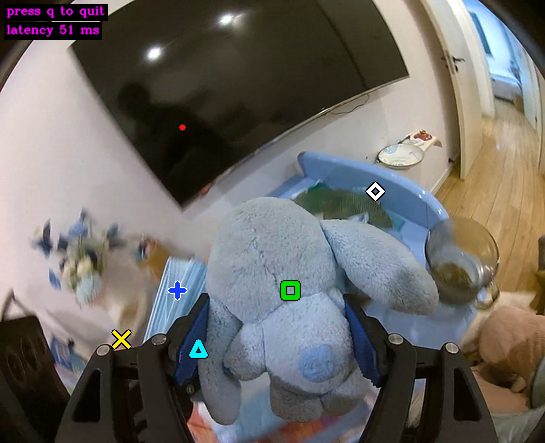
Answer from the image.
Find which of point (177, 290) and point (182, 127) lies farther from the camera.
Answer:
point (182, 127)
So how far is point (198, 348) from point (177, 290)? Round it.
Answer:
5cm
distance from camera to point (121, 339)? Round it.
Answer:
16cm
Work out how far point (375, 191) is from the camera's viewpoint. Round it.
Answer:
37cm
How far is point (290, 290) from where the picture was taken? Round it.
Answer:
9cm
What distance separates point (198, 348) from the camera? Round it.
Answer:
8cm
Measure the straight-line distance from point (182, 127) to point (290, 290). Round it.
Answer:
41cm
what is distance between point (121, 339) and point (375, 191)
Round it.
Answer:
46cm
